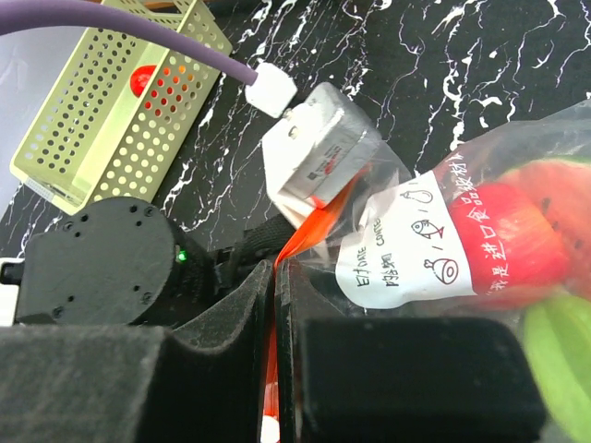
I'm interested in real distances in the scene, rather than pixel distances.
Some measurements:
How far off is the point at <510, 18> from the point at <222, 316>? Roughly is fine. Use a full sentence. As the crow flies, the point at <222, 316> to the point at <510, 18> is 37 centimeters.
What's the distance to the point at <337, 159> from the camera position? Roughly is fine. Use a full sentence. The picture puts the point at <337, 159> at a depth of 15 centimeters.
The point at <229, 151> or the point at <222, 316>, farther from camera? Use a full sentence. Given the point at <229, 151> and the point at <222, 316>, the farther one from the lens is the point at <229, 151>.
